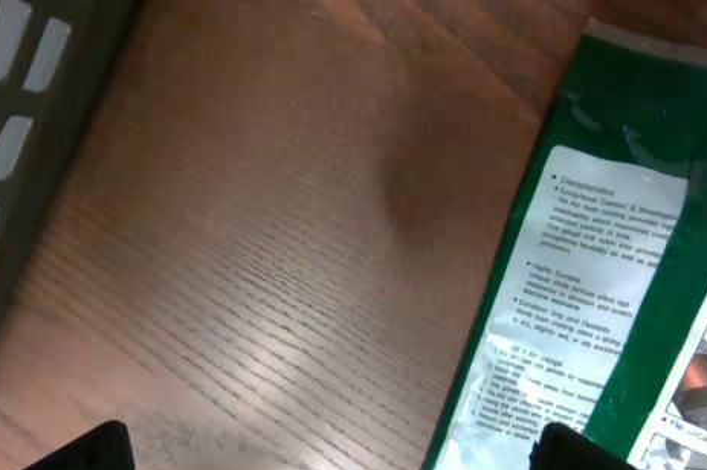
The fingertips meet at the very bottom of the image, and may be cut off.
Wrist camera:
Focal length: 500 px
* **TCP to the teal packet located at x=640, y=342 along tool axis:** 0.087 m
* **hand lateral shift for the teal packet located at x=640, y=342:** Right: 0.120 m
